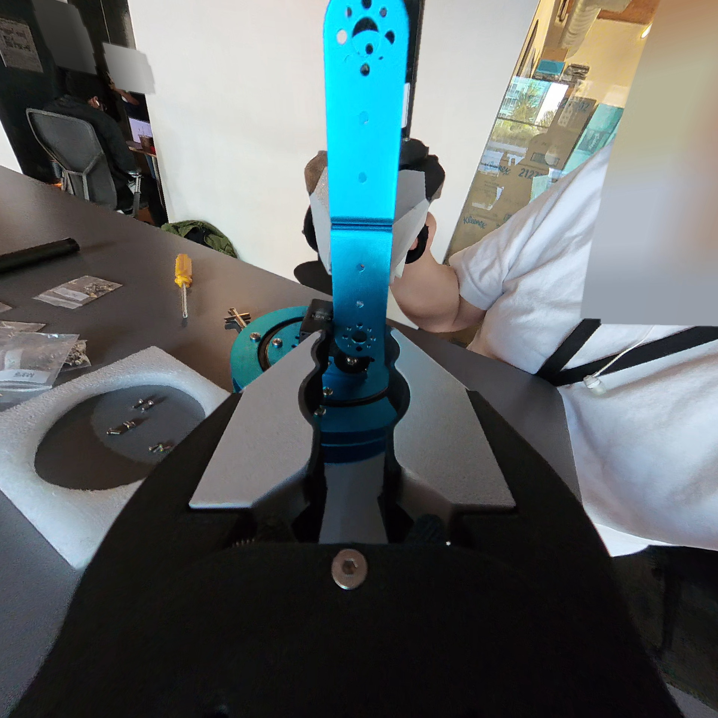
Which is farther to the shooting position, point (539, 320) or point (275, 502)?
point (539, 320)

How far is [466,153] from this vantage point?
1900mm

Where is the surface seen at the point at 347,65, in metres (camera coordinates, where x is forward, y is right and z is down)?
(0.095, -0.004, -0.093)

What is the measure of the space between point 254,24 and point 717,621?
12.948ft

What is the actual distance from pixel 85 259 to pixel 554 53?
3151mm

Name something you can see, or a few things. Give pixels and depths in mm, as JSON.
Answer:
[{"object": "white foam block", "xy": [39, 427], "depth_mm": 185}, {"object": "long blue metal bracket", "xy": [363, 155], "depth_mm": 108}, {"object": "small cross wrench", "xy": [238, 316], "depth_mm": 319}, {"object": "black tube", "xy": [39, 252], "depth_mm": 334}, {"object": "yellow screwdriver", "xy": [182, 272], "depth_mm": 358}]

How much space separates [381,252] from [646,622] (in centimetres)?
184.7

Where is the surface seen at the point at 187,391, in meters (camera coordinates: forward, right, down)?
(0.233, -0.133, 0.025)

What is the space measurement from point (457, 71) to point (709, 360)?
7.326ft

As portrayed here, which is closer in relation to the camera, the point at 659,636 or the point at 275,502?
the point at 275,502

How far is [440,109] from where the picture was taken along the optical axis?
1.831m

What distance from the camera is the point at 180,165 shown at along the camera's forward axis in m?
2.742

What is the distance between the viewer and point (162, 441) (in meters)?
0.203

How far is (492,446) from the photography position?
7.6 centimetres

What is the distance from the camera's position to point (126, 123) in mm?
2927

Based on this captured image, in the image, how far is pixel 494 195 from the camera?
2.015 m

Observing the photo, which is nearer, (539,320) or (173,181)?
(539,320)

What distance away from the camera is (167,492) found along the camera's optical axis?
0.217 ft
